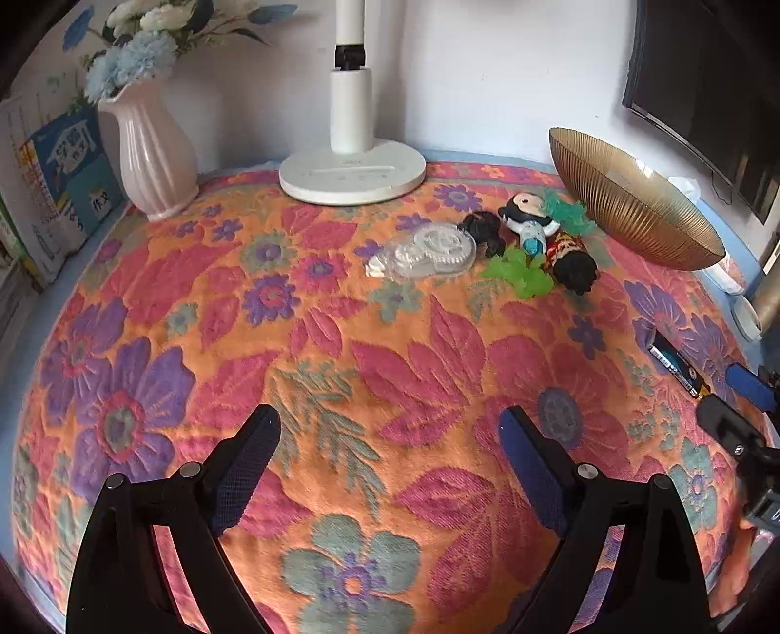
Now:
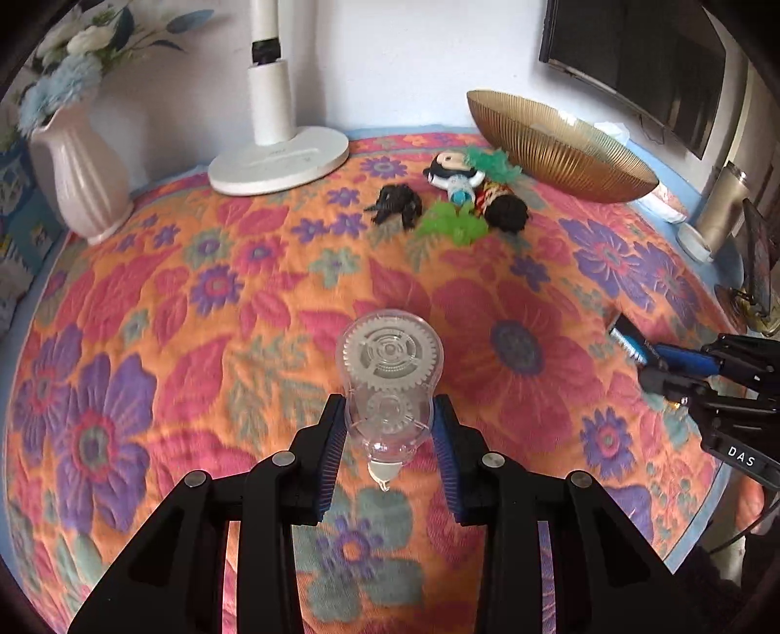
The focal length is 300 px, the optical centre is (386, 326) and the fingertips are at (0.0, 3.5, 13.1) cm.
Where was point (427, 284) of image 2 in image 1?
[485, 336]
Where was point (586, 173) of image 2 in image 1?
[658, 237]
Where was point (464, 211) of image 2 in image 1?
[536, 264]
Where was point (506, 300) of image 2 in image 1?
[559, 365]
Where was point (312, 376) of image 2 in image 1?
[354, 413]
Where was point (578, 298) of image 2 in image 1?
[628, 372]
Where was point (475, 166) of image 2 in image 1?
[551, 214]
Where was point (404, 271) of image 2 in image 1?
[464, 318]
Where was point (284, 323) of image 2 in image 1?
[335, 351]
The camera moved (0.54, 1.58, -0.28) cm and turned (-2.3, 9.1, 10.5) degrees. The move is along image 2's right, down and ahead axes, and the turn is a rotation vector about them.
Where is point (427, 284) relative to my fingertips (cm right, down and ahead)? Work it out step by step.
Match in image 1: (485, 336)
Lens distortion: small
Without the rotation = (485, 336) rotated by (2.3, -9.1, -10.5) degrees = (434, 311)
Disparity in y = 311 - 284 = 27 px
Pixels from centre = 311 - 326 = -15 px
Depth = (focal length * move down - pixels from centre * move ahead) / disparity = (300 * 1.58 - (-15) * (-0.28)) / 27 = (474 - 4.2) / 27 = 469.8 / 27 = 17.4 cm
Right of the camera = (x - centre x) * depth / focal length = (427 - 386) * 17.4 / 300 = 2.4 cm
Down from the camera = (y - centre y) * depth / focal length = (284 - 326) * 17.4 / 300 = -2.4 cm
Offset = (right, down, depth) - fingertips = (2.4, -2.4, 17.4) - (0.0, 3.5, 13.1) = (2.4, -5.9, 4.3) cm
If I closed now, would that point be between the fingertips? no
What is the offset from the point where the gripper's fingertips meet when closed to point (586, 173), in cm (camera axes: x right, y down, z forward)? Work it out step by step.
Match in image 1: (658, 237)
Lens distortion: large, but it mostly cancels out here
Without the rotation = (658, 237) rotated by (2.3, -9.1, -10.5) degrees = (566, 195)
Disparity in y = 195 - 173 = 22 px
Pixels from centre = 195 - 326 = -131 px
Depth = (focal length * move down - pixels from centre * move ahead) / disparity = (300 * 1.58 - (-131) * (-0.28)) / 22 = (474 - 36.68) / 22 = 437.32 / 22 = 19.9 cm
Right of the camera ≈ 18.0 cm
Down from the camera ≈ -13.7 cm
Offset = (right, down, depth) - fingertips = (18.0, -13.7, 19.9) - (0.0, 3.5, 13.1) = (18.0, -17.2, 6.8) cm
If I closed now, would that point be between the fingertips? no
